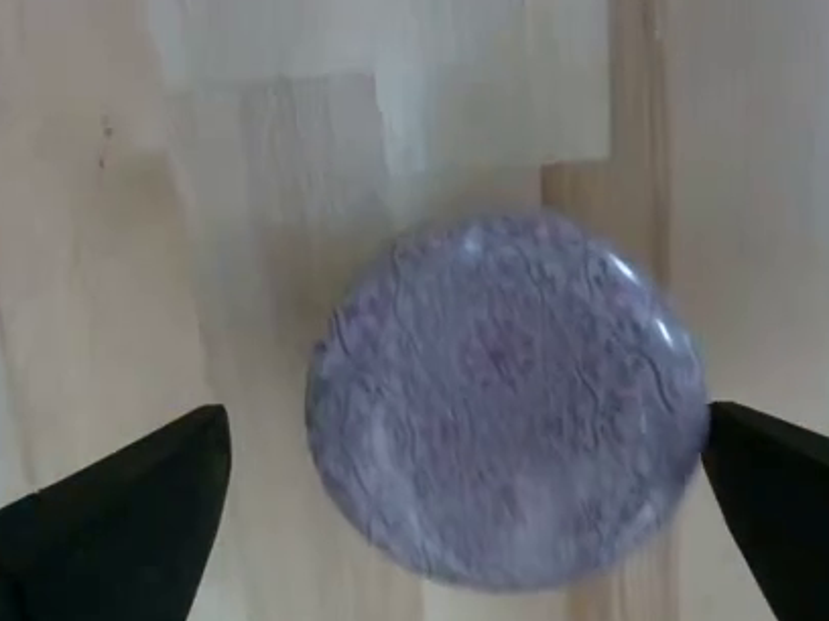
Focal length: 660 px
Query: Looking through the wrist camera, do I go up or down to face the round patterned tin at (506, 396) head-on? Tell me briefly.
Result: Nudge it up.
